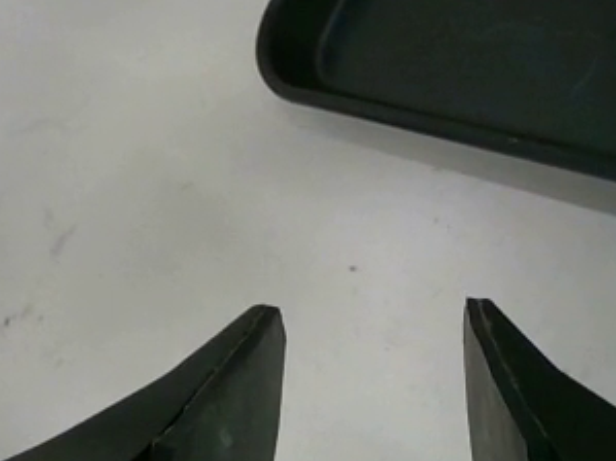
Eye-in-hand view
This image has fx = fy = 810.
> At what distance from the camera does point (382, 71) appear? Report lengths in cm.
Roughly 33.3 cm.
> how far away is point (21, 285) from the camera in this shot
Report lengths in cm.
Roughly 43.4 cm.
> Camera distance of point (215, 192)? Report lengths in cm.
Roughly 37.0 cm.
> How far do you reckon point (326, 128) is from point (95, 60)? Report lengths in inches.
Roughly 7.4 in.
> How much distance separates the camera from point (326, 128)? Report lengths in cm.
Roughly 34.3 cm.
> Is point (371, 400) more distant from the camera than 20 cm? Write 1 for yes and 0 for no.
1
